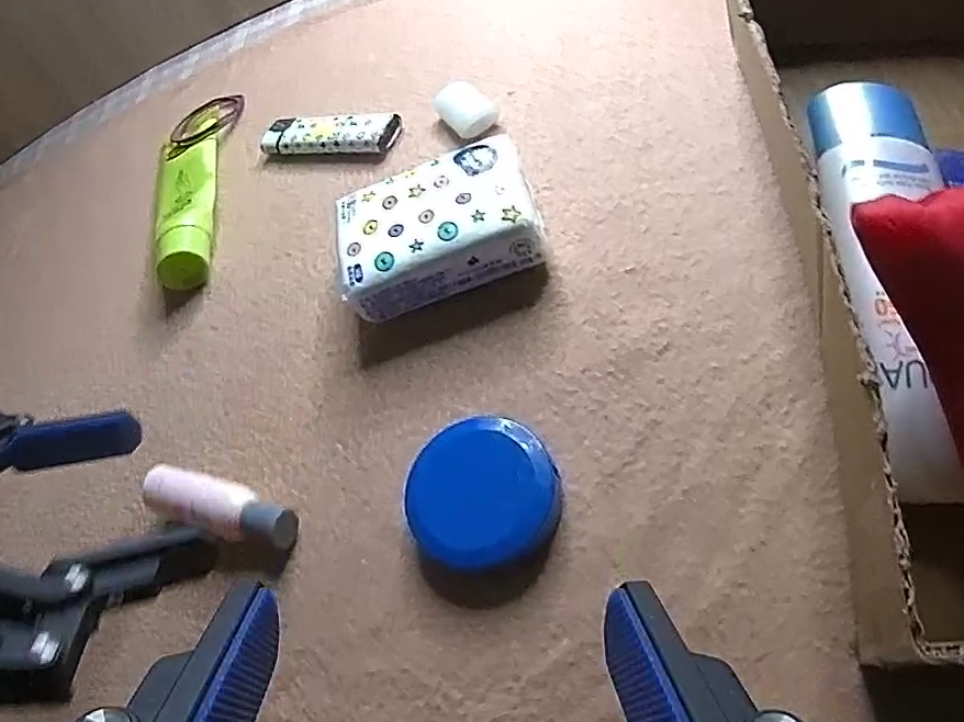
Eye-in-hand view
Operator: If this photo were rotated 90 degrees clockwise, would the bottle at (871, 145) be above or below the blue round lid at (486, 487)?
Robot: Below.
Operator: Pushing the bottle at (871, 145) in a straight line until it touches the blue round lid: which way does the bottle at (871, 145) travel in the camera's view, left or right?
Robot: Left.
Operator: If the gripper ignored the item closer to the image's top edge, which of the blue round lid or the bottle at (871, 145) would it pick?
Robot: The blue round lid.
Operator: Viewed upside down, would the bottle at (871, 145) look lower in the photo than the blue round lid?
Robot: Yes.
